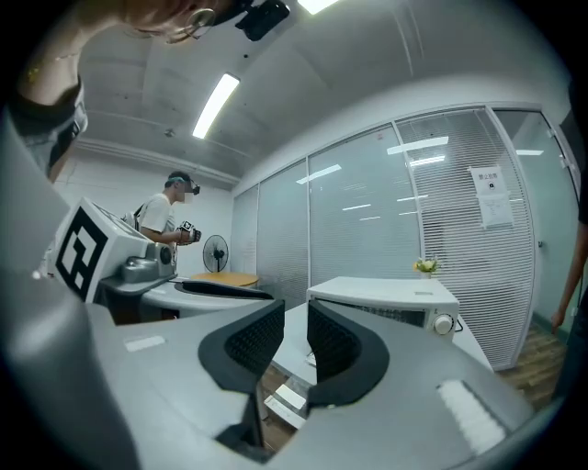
Input: Depth estimate for the point at (423, 230), please. Use m. Just the number.
Output: 0.856
Input: Length of the straight line joining the point at (207, 229) and the point at (268, 311), in m? Just the number.
Output: 3.328
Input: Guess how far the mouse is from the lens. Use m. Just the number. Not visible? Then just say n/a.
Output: n/a
Input: Where in the image do you see an oven, and how far from the camera (in m)? Not visible? Then just say n/a.
Output: (386, 298), 0.294 m
